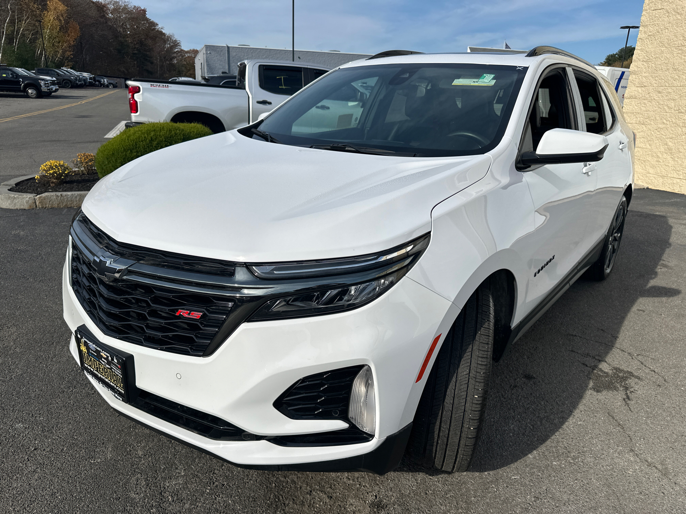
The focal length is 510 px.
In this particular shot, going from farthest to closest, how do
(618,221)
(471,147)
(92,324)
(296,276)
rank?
(618,221), (471,147), (92,324), (296,276)

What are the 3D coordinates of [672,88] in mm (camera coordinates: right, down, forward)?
(6569, -3368, 10227)

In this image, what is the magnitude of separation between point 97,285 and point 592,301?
377 centimetres

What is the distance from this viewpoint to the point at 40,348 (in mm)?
3133

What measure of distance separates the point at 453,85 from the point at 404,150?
679 millimetres

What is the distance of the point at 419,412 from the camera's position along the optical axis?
1974 millimetres

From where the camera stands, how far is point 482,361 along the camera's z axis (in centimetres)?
204

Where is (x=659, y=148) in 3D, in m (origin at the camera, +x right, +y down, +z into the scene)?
(6.53, -2.24, 10.58)

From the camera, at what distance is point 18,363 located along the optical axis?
296cm

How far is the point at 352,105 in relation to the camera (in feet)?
11.1

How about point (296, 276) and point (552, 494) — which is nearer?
point (296, 276)

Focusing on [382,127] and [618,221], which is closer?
[382,127]

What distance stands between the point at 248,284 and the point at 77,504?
1.23 m

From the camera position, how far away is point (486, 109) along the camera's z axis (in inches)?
106

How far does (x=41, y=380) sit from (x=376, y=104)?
2.53 metres

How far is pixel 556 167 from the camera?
2.73 metres

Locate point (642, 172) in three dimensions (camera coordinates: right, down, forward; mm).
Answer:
(6399, -1812, 10961)

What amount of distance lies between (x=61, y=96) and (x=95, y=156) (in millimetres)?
34959

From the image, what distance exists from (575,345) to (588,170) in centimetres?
118

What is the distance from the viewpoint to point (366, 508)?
2.06 metres

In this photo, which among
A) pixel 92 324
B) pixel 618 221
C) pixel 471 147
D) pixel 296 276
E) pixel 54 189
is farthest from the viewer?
pixel 54 189

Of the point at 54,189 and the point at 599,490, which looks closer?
the point at 599,490

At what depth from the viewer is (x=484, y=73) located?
9.66ft
